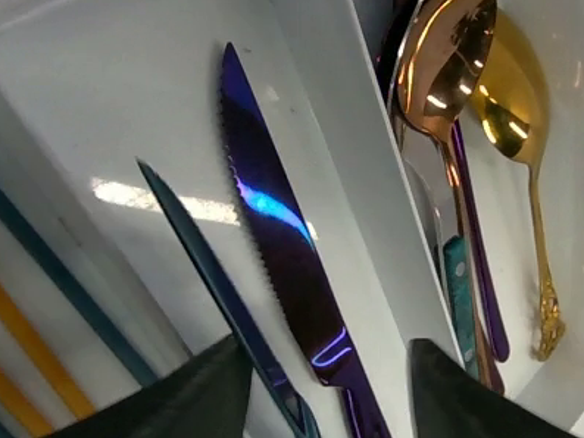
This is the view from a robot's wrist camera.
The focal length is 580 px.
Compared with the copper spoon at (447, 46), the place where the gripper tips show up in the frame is lower.
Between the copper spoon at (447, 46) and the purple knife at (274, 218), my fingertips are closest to the purple knife.
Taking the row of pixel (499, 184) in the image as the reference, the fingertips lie below it.
